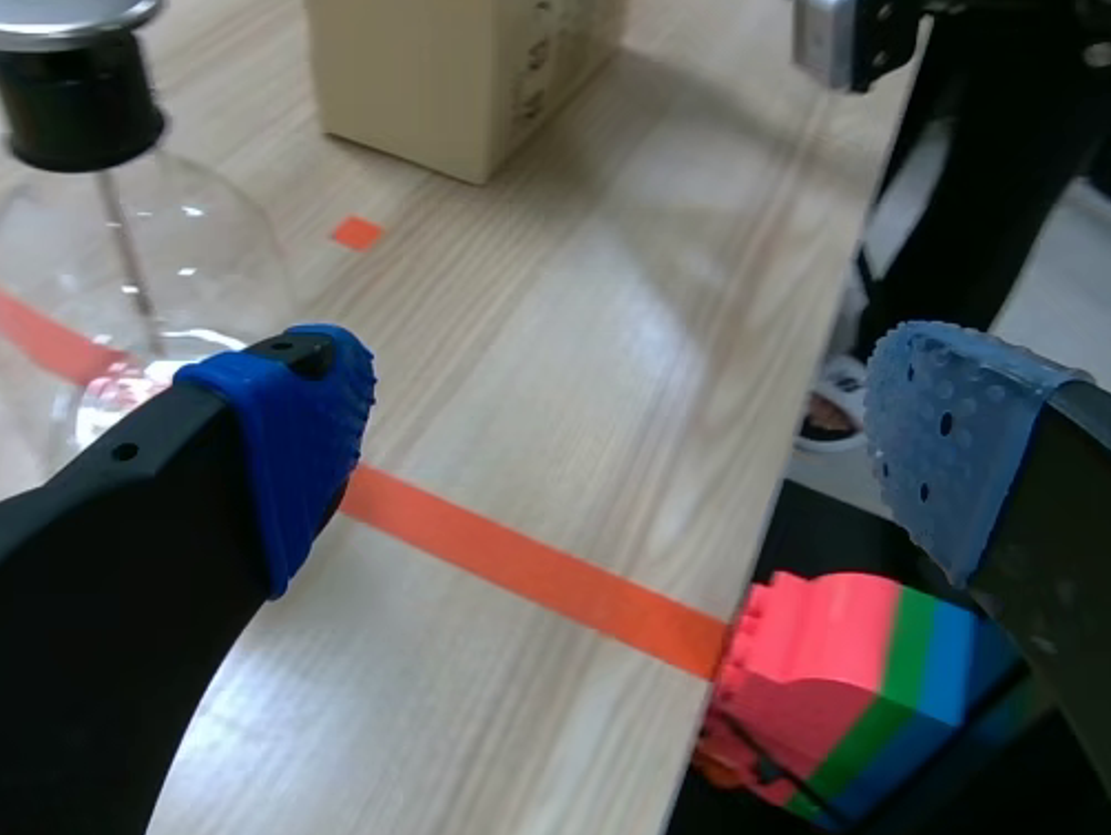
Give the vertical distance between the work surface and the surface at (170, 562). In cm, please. It's 17 cm up.
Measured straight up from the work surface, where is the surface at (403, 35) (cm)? It's 7 cm up.
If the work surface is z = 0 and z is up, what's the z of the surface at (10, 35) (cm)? Its height is 15 cm.
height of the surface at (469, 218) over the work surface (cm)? Its height is 0 cm.
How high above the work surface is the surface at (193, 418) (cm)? It's 18 cm up.
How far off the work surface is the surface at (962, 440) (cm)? It's 17 cm up.
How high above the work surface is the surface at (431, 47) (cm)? Its height is 7 cm.
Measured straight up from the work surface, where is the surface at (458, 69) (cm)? Its height is 6 cm.
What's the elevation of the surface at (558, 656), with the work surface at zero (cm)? Its height is 0 cm.
